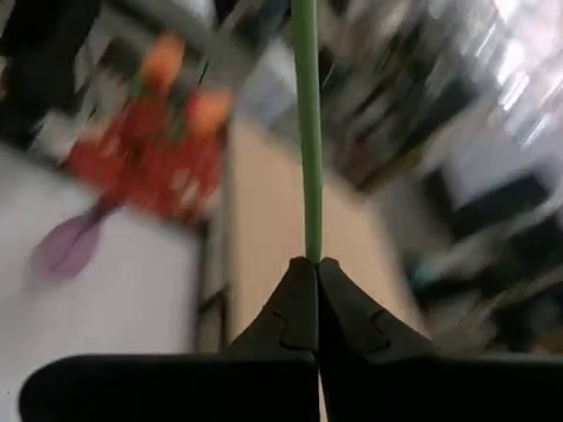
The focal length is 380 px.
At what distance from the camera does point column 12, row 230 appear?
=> about 482 millimetres
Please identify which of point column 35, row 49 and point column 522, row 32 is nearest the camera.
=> point column 35, row 49
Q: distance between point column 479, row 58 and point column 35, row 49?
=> about 4262 millimetres
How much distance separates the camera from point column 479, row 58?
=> about 3821 millimetres
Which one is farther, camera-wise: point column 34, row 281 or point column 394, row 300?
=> point column 394, row 300
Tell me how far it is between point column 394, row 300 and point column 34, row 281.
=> about 787 millimetres
